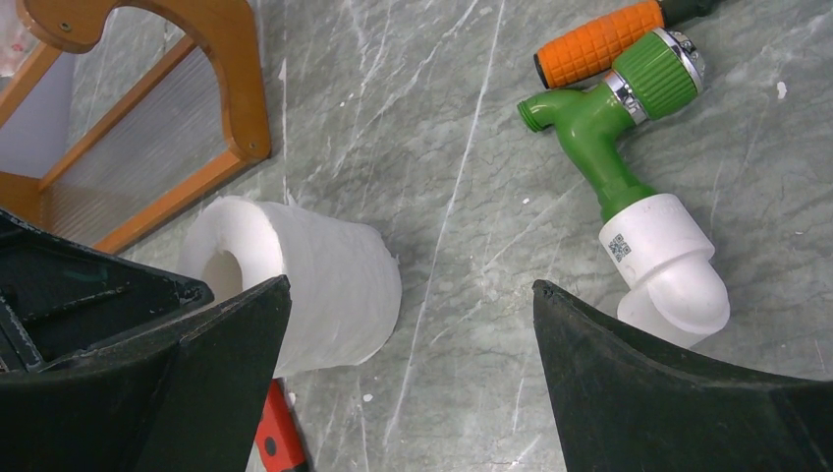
<question>In image terms, is the orange handle at (599, 44) left of the end effector?
a: Yes
b: No</question>
<answer>b: No</answer>
<question>hmm, the green tap fitting at (609, 147)... left of my hand or right?
a: right
b: left</question>
<answer>a: right</answer>
<question>How far to go forward till I'm level with the orange handle at (599, 44)?
a: 7.6cm
b: 13.6cm
c: 24.2cm
d: 42.9cm</question>
<answer>b: 13.6cm</answer>
<question>How far is the green tap fitting at (609, 147) beyond where the jaws currently end, along the gripper axis?
a: 4.0cm
b: 8.6cm
c: 18.3cm
d: 1.9cm</question>
<answer>b: 8.6cm</answer>
